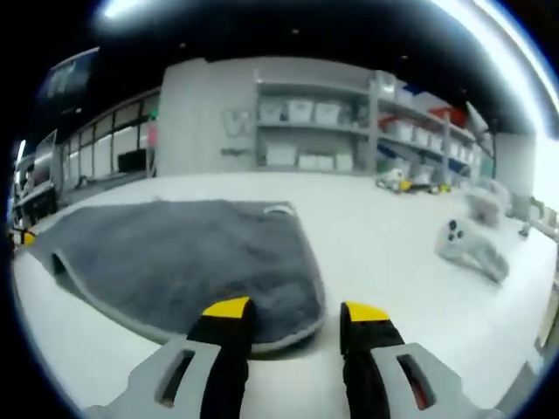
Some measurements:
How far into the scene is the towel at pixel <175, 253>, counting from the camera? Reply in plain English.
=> In this image, the depth of the towel at pixel <175, 253> is roughly 176 mm.
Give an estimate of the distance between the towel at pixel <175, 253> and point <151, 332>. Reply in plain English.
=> The vector from the towel at pixel <175, 253> to point <151, 332> has a length of 106 mm.
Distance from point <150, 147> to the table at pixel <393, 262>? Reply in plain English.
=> The actual distance between the table at pixel <393, 262> and point <150, 147> is close to 3224 mm.
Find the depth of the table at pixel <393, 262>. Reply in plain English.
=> From where the picture was taken, the table at pixel <393, 262> is about 190 mm away.
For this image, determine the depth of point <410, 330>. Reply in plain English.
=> The depth of point <410, 330> is 97 mm.
